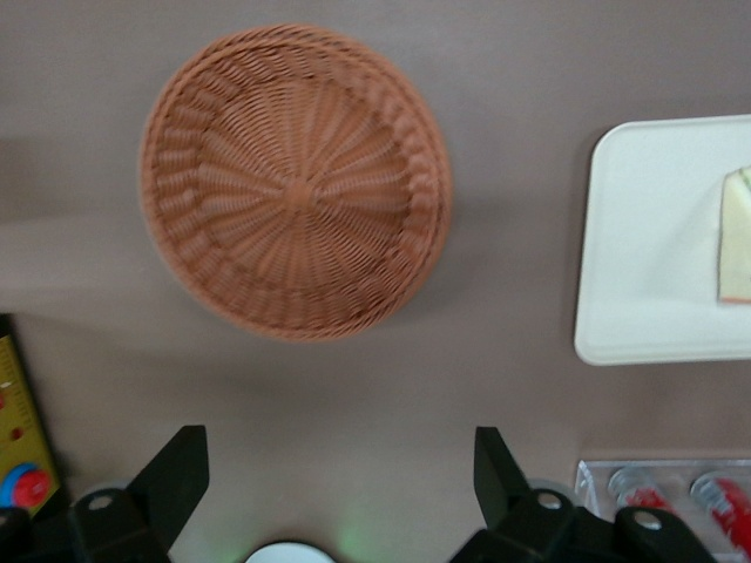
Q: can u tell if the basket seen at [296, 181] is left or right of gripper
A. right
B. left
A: B. left
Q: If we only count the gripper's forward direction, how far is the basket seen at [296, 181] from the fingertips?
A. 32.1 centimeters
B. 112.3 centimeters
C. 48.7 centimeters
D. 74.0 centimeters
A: A. 32.1 centimeters
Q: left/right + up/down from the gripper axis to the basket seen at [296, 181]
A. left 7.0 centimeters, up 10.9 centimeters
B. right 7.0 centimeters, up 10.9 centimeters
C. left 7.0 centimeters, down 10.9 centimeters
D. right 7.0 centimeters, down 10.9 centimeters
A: A. left 7.0 centimeters, up 10.9 centimeters
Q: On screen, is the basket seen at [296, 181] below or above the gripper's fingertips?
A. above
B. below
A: A. above
